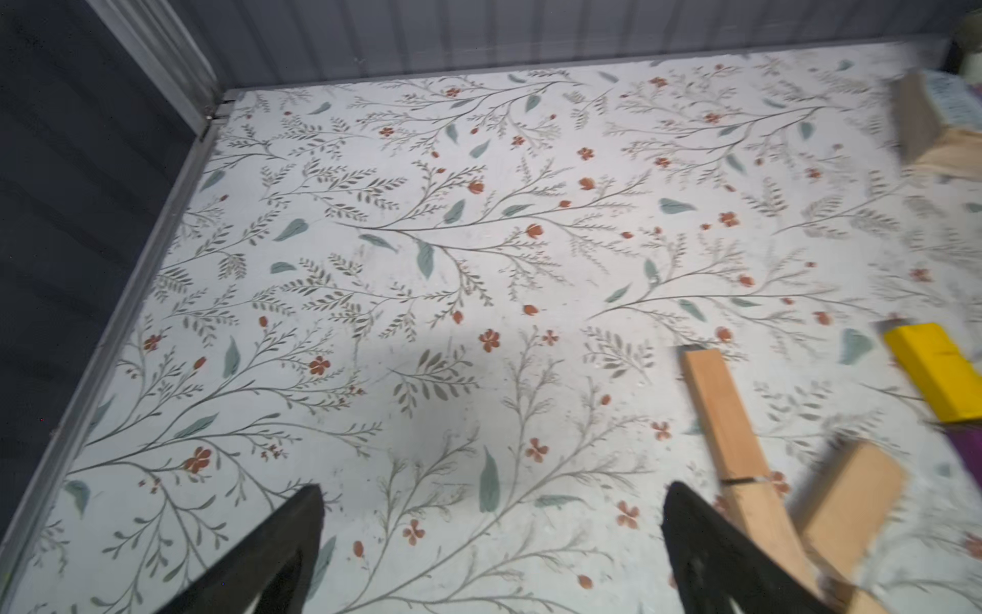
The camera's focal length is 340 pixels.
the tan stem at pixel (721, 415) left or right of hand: right
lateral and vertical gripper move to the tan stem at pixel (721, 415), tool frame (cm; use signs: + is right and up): [15, -7]
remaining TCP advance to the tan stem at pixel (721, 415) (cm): 10
